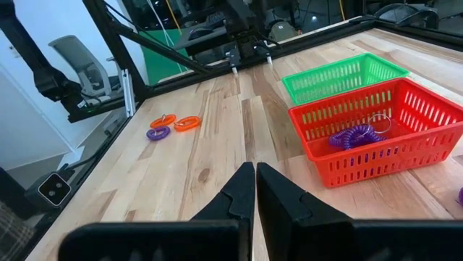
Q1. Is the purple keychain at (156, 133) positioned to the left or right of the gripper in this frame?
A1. left

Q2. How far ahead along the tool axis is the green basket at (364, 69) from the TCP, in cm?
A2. 31.0 centimeters

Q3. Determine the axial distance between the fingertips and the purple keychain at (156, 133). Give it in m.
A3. 0.387 meters

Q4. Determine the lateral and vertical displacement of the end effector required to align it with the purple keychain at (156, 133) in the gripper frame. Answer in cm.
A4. left by 18.1 centimeters, then down by 13.1 centimeters

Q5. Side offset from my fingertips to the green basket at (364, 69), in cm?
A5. right by 21.0 centimeters

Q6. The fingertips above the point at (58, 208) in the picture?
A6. yes

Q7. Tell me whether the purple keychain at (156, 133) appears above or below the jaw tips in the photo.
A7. above

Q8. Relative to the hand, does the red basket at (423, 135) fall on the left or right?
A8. right

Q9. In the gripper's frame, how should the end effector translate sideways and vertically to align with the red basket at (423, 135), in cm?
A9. right by 17.0 centimeters, then down by 2.5 centimeters

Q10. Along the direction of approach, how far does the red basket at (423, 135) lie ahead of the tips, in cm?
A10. 10.9 centimeters

